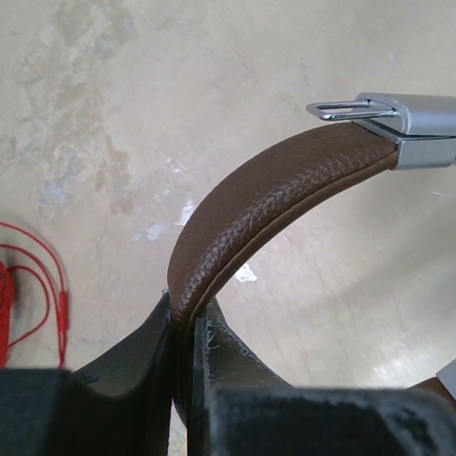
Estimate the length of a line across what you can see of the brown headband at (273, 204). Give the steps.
Actual size ≈ 7.0 cm
Endpoints: (171, 300), (359, 126)
Size in the image = √((359 - 171)² + (300 - 126)²) = 256 px
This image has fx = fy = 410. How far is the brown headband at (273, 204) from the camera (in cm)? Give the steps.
Distance from the camera = focal length × actual size / size in the image = 410 × 7.0 / 256 = 11.2 cm
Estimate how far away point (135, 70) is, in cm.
35.9
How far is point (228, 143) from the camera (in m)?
0.330
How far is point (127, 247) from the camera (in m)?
0.378
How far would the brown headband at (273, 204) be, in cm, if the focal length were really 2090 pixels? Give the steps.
Distance from the camera = focal length × actual size / size in the image = 2090 × 7.0 / 256 = 57.1 cm
